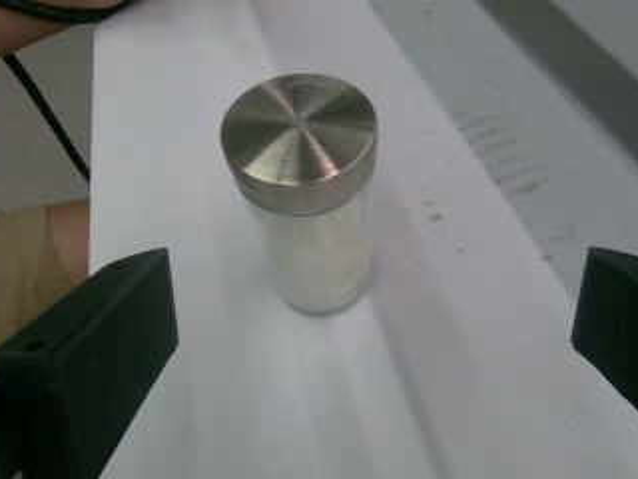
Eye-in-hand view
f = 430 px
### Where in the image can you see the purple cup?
This image doesn't seem to have a purple cup in it.

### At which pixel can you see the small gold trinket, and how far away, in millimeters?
I can't tell, because I don't see any small gold trinket.

### How far into the scene is the spot at [563, 206], counting from the camera? I need it in millimeters.
Roughly 223 millimetres

### Point to a jar.
[310, 200]

